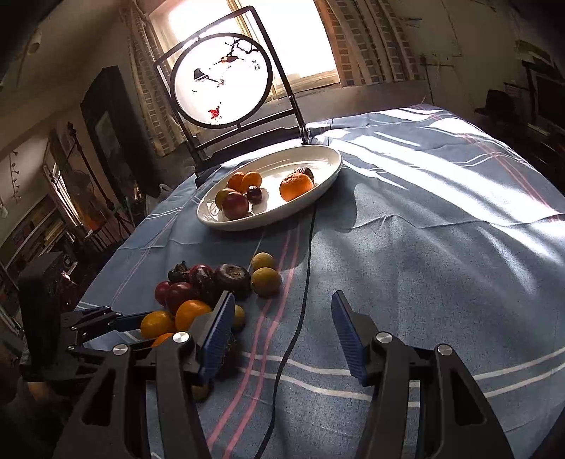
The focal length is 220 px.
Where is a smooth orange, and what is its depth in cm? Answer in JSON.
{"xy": [297, 184], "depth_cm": 27.4}
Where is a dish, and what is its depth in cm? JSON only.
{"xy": [324, 161], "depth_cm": 35.9}
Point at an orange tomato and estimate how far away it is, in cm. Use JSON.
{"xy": [158, 322], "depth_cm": 17.6}
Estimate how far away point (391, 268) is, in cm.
16.6
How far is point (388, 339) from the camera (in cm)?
7.2
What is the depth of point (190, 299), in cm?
19.2
